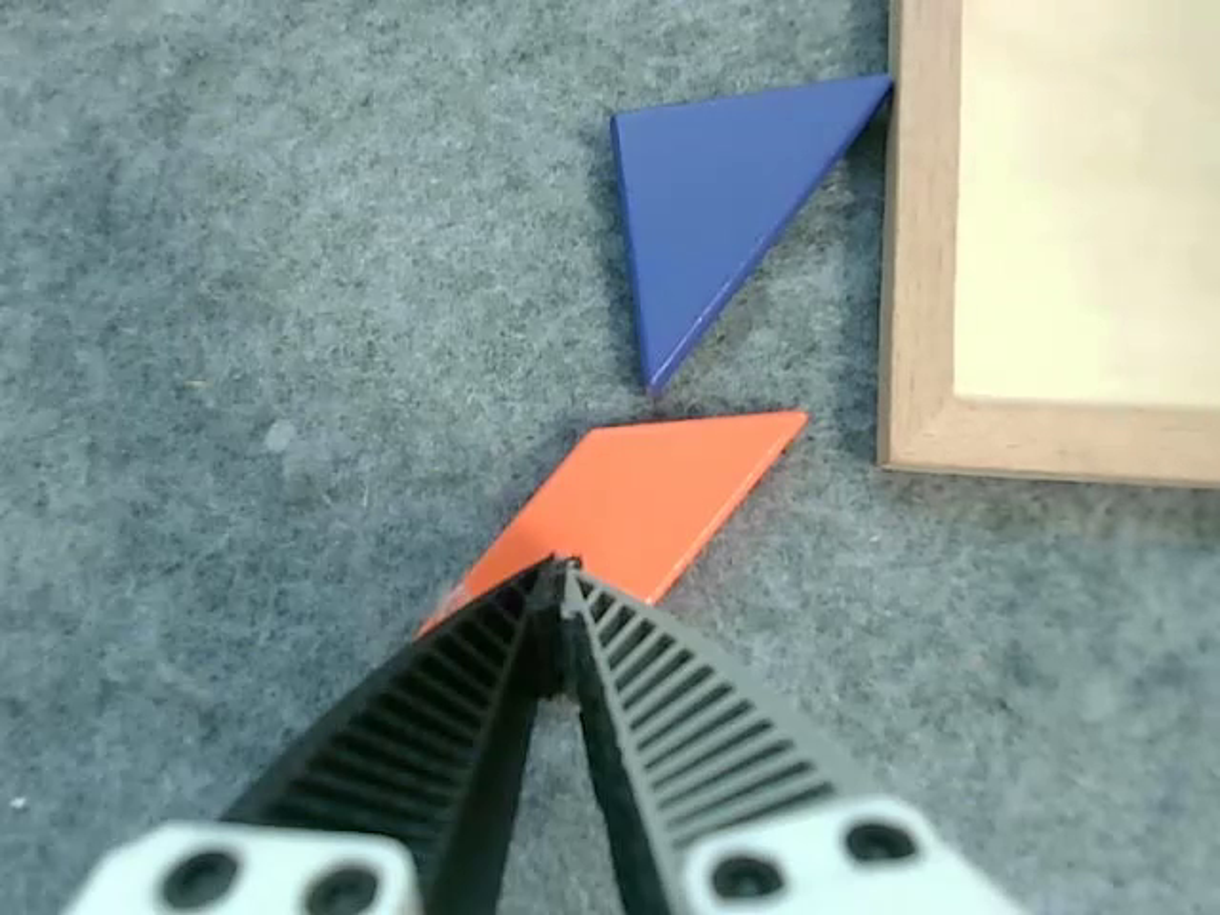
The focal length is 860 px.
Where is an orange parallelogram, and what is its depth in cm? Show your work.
Pixel: (647, 500)
Edges: (554, 472), (677, 577)
Size in pixels = √((677 - 554)² + (577 - 472)²) = 162 px
Real size ≈ 2.5 cm
Depth = focal length × real size / size in pixels = 860 × 2.5 / 162 = 13.3 cm
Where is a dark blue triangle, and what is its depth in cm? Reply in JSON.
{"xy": [715, 191], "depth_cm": 13.9}
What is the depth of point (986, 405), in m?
0.131
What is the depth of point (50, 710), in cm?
14.5
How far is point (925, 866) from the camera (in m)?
0.069
